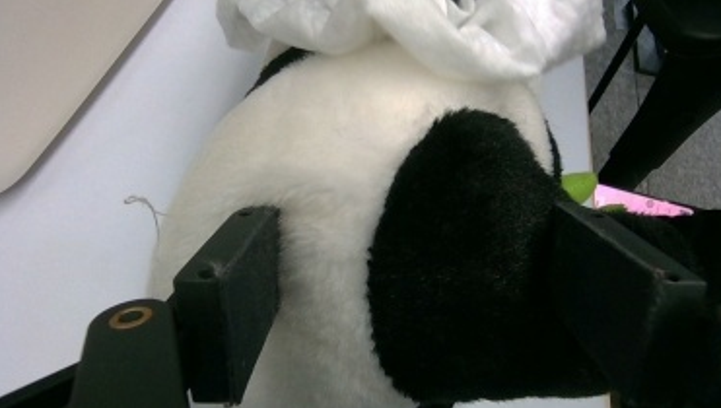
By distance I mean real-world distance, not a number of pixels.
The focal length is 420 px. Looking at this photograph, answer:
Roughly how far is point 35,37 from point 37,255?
0.344ft

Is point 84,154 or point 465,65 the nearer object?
point 465,65

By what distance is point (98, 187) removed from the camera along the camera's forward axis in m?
0.232

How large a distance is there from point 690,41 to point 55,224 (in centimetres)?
40.3

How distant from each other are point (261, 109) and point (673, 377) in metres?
0.098

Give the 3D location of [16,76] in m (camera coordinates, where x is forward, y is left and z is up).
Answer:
(0.199, 0.158, 0.059)

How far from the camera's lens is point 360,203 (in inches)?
3.53

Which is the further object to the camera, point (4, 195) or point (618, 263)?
point (4, 195)

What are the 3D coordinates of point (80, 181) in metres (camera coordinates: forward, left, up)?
(0.232, 0.151, 0.012)

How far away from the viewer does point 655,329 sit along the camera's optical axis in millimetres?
60

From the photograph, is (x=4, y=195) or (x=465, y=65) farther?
(x=4, y=195)

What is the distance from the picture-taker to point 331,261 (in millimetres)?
90

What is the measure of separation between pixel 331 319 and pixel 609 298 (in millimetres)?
53

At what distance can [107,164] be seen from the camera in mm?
237

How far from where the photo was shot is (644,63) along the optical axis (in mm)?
1199

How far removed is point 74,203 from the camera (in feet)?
0.747

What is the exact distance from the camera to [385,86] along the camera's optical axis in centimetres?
10.7

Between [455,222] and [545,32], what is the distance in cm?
5.9

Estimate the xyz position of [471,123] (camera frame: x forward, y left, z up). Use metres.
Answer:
(0.091, -0.024, 0.018)

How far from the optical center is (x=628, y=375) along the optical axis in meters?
0.065

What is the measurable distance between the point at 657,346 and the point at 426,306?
0.129ft

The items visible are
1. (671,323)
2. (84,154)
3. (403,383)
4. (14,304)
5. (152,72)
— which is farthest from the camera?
(152,72)

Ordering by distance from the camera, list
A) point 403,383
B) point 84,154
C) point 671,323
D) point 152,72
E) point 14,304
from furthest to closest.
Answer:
1. point 152,72
2. point 84,154
3. point 14,304
4. point 403,383
5. point 671,323
